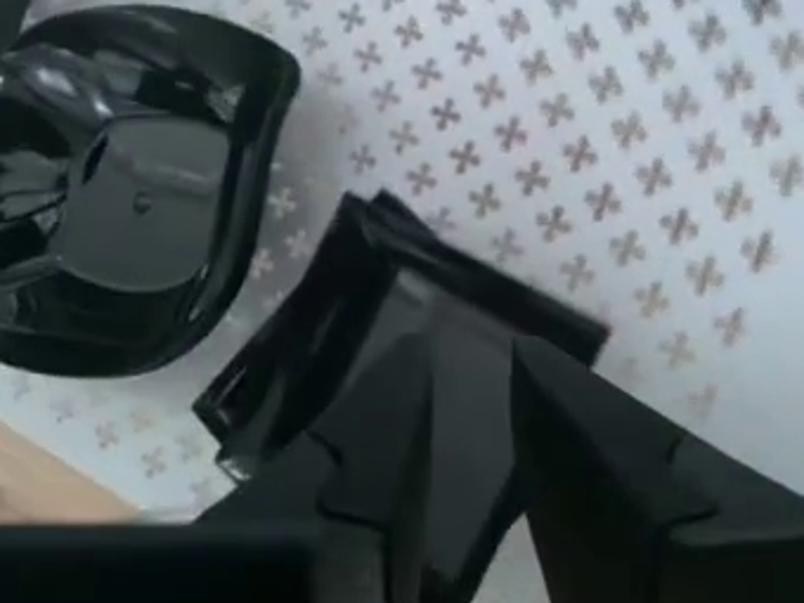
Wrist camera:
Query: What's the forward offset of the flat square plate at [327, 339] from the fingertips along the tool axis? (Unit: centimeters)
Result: 4.0 cm
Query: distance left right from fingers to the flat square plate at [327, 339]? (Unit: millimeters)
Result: 24 mm to the left
